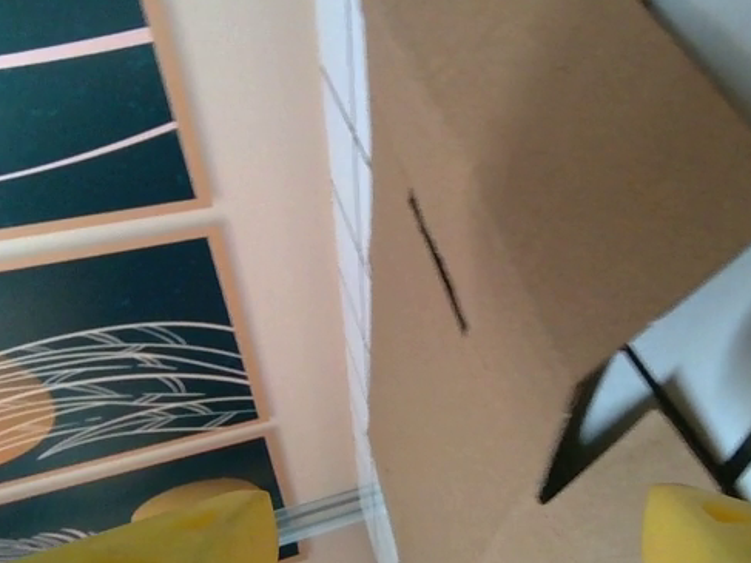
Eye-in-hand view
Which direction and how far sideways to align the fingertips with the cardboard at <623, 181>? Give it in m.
right by 0.033
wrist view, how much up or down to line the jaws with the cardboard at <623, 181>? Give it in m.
up by 0.039
